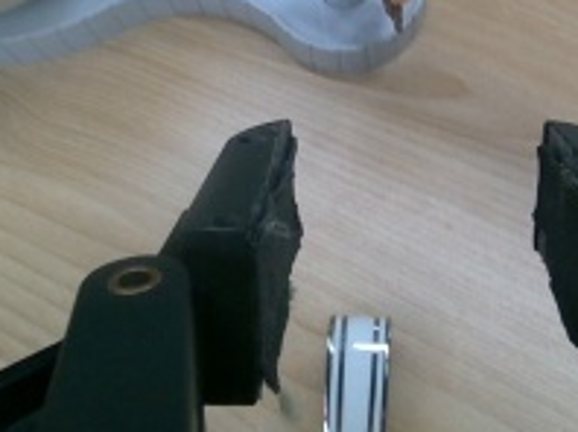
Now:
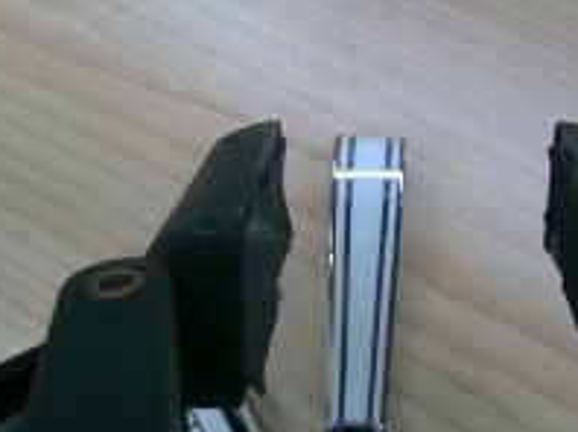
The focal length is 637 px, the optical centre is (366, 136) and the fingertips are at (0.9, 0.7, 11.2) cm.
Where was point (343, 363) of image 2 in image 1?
out of view
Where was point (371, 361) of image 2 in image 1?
out of view
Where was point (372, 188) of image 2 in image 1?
[362, 359]
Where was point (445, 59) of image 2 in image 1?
[426, 243]
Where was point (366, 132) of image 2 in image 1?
[358, 308]
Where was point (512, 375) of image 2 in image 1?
out of view
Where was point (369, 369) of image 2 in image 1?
out of view
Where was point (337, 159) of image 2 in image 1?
[331, 335]
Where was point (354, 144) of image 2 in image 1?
[346, 323]
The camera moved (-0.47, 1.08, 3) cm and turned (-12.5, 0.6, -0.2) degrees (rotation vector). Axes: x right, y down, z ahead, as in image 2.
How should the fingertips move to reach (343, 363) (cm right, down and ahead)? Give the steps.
Match in image 1: out of view, so can't triangulate
Estimated depth: about 15.5 cm
Right of the camera = (x - centre x) * depth / focal length = (343 - 366) * 15.5 / 637 = -0.6 cm
Down from the camera = (y - centre y) * depth / focal length = (363 - 136) * 15.5 / 637 = 5.5 cm
From the fingertips = (right, down, depth) - fingertips = (-0.6, 5.5, 15.5) - (0.9, 0.7, 11.2) = (-1.5, 4.8, 4.3) cm
Between the fingers? no
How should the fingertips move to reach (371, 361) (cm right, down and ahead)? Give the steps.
Match in image 1: out of view, so can't triangulate
Estimated depth: about 15.5 cm
Right of the camera = (x - centre x) * depth / focal length = (371 - 366) * 15.5 / 637 = 0.1 cm
Down from the camera = (y - centre y) * depth / focal length = (361 - 136) * 15.5 / 637 = 5.5 cm
From the fingertips = (right, down, depth) - fingertips = (0.1, 5.5, 15.5) - (0.9, 0.7, 11.2) = (-0.8, 4.8, 4.3) cm
Between the fingers? no
